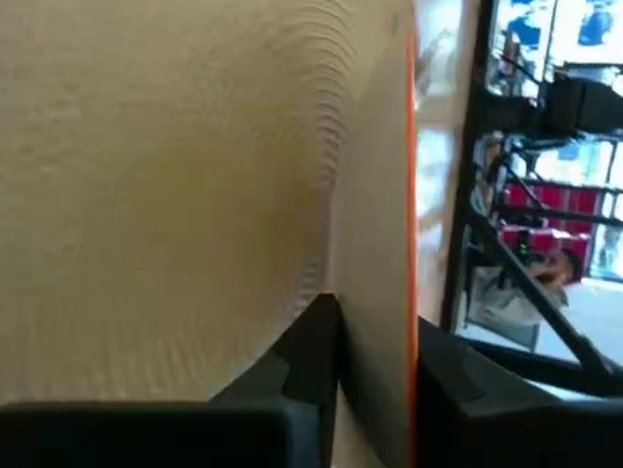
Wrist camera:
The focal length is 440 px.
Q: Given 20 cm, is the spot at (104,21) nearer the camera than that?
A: yes
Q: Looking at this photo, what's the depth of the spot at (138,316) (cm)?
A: 12.4 cm
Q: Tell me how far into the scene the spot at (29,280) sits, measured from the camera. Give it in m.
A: 0.095 m
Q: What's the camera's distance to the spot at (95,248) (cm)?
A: 10.8 cm
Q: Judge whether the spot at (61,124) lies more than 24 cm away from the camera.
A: no
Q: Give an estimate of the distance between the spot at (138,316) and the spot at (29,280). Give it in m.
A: 0.035 m
